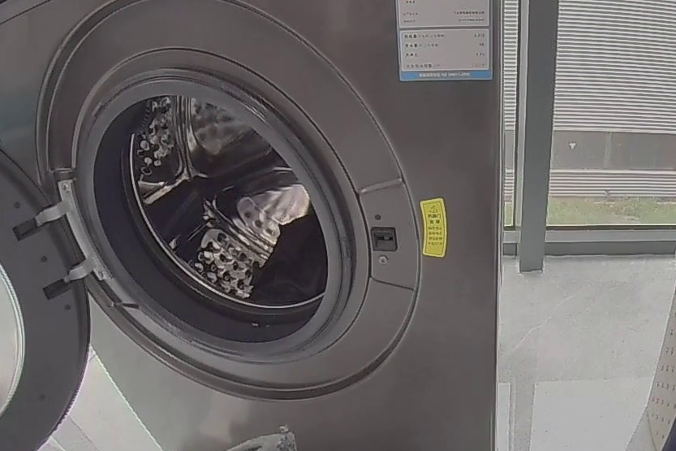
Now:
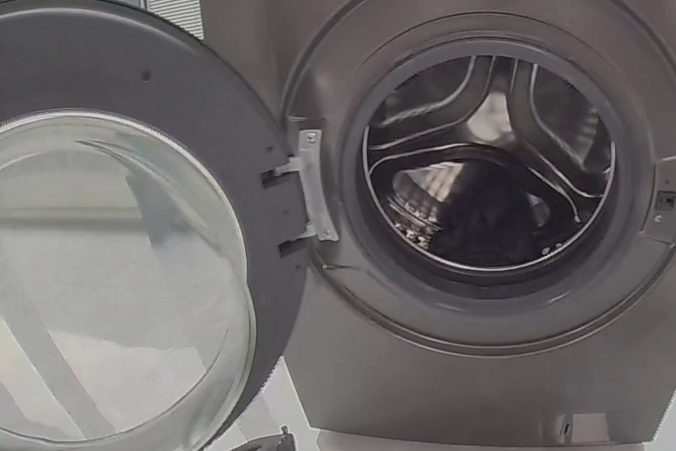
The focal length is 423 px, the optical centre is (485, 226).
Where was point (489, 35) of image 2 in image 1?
[153, 75]
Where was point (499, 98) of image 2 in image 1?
hidden
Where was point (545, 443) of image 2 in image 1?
out of view
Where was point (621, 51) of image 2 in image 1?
[278, 67]
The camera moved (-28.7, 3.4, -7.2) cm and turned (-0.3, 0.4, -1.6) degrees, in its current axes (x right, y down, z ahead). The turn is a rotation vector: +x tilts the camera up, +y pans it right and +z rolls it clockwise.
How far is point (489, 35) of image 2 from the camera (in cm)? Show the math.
Match in image 1: (153, 75)
Lens distortion: too large to triangulate
Depth by eye ≈ 36.2 cm
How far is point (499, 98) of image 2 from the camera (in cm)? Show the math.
Match in image 1: hidden, so can't triangulate
Depth by eye ≈ 66.2 cm
